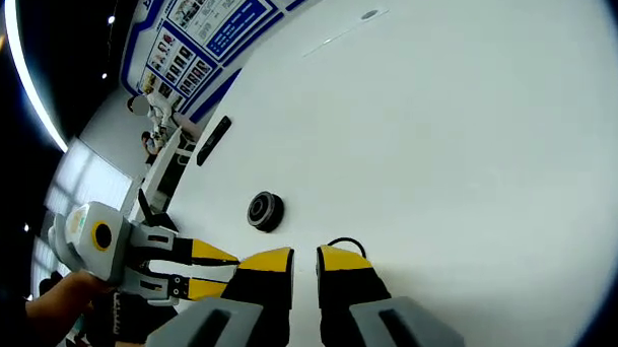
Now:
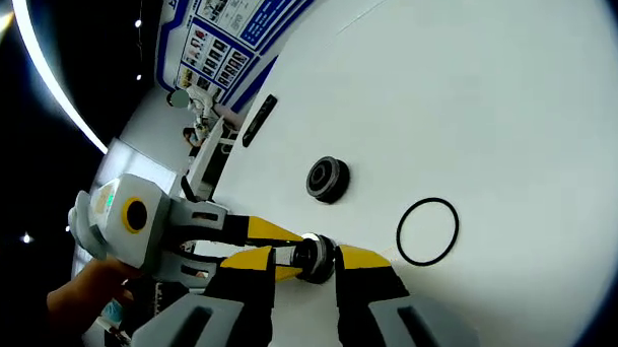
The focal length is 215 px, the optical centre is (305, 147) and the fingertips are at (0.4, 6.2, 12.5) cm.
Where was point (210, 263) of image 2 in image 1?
[163, 279]
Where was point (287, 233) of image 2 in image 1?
[224, 254]
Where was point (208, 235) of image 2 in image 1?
[161, 255]
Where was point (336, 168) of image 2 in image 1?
[272, 203]
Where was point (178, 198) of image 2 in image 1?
[136, 223]
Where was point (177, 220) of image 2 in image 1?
[135, 242]
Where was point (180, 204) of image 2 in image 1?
[138, 228]
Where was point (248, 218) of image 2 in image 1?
[192, 241]
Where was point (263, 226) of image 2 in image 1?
[204, 248]
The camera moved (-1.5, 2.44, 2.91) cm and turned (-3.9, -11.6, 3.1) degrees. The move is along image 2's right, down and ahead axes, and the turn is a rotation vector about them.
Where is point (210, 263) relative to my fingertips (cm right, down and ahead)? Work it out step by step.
Same point in image 1: (163, 279)
Lens distortion: too large to triangulate
Estimated depth ≈ 14.3 cm
Right of the camera ≈ -7.7 cm
Down from the camera ≈ 9.4 cm
Offset = (right, down, depth) - fingertips = (-7.7, 9.4, 14.3) - (0.4, 6.2, 12.5) = (-8.1, 3.2, 1.8) cm
Would closing now pinch that exact spot? no
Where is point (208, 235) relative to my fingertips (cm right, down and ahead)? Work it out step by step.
Same point in image 1: (161, 255)
Lens distortion: too large to triangulate
Estimated depth ≈ 16.4 cm
Right of the camera ≈ -8.5 cm
Down from the camera ≈ 7.8 cm
Offset = (right, down, depth) - fingertips = (-8.5, 7.8, 16.4) - (0.4, 6.2, 12.5) = (-8.9, 1.6, 3.9) cm
Would closing now pinch that exact spot? no
